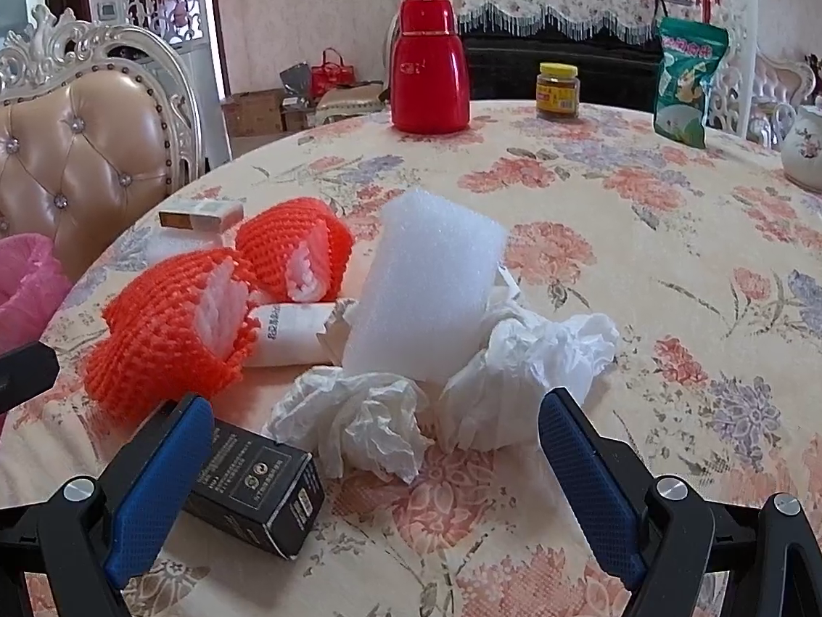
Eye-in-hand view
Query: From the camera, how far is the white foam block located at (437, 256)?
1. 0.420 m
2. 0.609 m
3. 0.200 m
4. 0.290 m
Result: 3. 0.200 m
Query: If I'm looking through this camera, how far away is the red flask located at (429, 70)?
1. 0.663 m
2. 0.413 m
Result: 1. 0.663 m
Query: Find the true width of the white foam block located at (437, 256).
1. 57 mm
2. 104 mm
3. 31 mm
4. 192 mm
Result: 1. 57 mm
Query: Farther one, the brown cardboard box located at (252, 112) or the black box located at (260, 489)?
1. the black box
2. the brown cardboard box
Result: 2. the brown cardboard box
